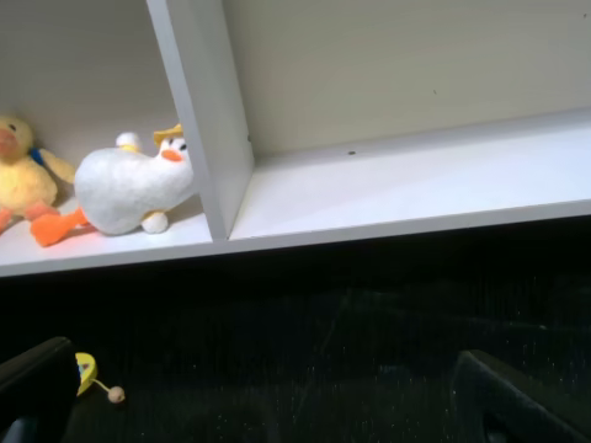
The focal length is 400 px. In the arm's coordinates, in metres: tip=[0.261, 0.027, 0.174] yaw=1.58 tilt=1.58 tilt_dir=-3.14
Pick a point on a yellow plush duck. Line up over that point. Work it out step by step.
Yellow plush duck: at (8, 172)
Spot straight below the gripper: below the image
Gap right in the image ≈ -0.292 m
Gap up in the image ≈ 0.321 m
Image right, in the arm's axes = (cos(yaw), sin(yaw)) = (cos(1.58), sin(1.58)) = (-0.009, 1.000)
Image up, in the arm's axes = (-sin(yaw), cos(yaw)) = (-1.000, -0.009)
Move = gap right * image right + gap up * image up = -0.292 * (-0.009, 1.000) + 0.321 * (-1.000, -0.009) = (-0.318, -0.295) m
Goal = tip + move = (0.261, 0.027) + (-0.318, -0.295) = (-0.057, -0.268) m
Length of the move = sqrt((-0.318)^2 + (-0.295)^2) = 0.434 m
Lined up before the move (within 0.02 m)? 0.434 >= 0.02, so no
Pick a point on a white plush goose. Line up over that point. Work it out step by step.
White plush goose: at (131, 185)
Spot straight below the gripper: below the image
Gap right in the image ≈ -0.129 m
Gap up in the image ≈ 0.237 m
Image right, in the arm's axes = (cos(yaw), sin(yaw)) = (cos(1.58), sin(1.58)) = (-0.009, 1.000)
Image up, in the arm's axes = (-sin(yaw), cos(yaw)) = (-1.000, -0.009)
Move = gap right * image right + gap up * image up = -0.129 * (-0.009, 1.000) + 0.237 * (-1.000, -0.009) = (-0.236, -0.131) m
Goal = tip + move = (0.261, 0.027) + (-0.236, -0.131) = (0.025, -0.104) m
Length of the move = sqrt((-0.236)^2 + (-0.131)^2) = 0.270 m
Lined up before the move (within 0.02 m)? 0.270 >= 0.02, so no
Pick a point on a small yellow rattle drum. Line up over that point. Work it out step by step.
Small yellow rattle drum: at (90, 373)
Spot straight below the gripper: below the image
Gap right in the image ≈ -0.189 m
Gap up in the image ≈ 0.163 m
Image right, in the arm's axes = (cos(yaw), sin(yaw)) = (cos(1.58), sin(1.58)) = (-0.009, 1.000)
Image up, in the arm's axes = (-sin(yaw), cos(yaw)) = (-1.000, -0.009)
Move = gap right * image right + gap up * image up = -0.189 * (-0.009, 1.000) + 0.163 * (-1.000, -0.009) = (-0.161, -0.190) m
Goal = tip + move = (0.261, 0.027) + (-0.161, -0.190) = (0.100, -0.163) m
Length of the move = sqrt((-0.161)^2 + (-0.190)^2) = 0.249 m
Lined up before the move (within 0.02 m)? 0.249 >= 0.02, so no
